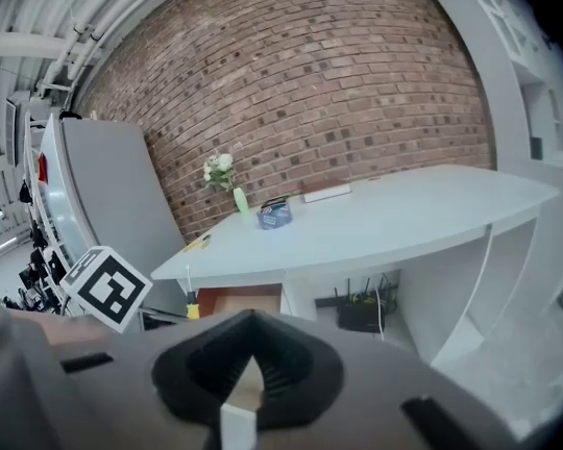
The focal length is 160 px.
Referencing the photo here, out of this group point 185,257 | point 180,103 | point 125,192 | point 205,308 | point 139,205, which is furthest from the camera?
point 180,103

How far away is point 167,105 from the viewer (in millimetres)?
658

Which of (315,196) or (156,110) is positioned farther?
(156,110)

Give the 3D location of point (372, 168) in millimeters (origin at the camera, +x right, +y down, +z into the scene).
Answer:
(450, -279, 721)

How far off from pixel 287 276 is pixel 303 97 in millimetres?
777

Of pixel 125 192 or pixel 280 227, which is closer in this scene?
pixel 280 227

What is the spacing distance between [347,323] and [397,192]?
709 millimetres

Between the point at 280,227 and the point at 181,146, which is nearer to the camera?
the point at 280,227

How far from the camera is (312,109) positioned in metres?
0.655

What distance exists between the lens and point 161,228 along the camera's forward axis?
2.376 ft

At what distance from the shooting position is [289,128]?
2.274ft

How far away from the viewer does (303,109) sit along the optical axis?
0.658 metres

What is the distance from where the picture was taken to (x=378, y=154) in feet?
2.282

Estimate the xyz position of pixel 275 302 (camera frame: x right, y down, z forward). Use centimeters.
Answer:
(-1.3, 23.0, 43.6)

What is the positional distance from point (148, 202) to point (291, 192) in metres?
0.768

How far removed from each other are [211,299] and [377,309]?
0.866 m

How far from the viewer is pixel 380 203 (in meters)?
0.370

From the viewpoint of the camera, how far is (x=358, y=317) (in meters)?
0.765

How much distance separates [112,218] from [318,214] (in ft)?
2.686

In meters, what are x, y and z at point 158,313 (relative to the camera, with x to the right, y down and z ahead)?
(-0.145, 0.106, 0.139)

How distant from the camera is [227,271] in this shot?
0.260 meters

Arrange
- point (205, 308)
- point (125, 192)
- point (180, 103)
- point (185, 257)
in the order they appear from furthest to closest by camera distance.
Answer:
point (180, 103)
point (125, 192)
point (205, 308)
point (185, 257)

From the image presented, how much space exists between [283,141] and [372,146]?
43.1cm
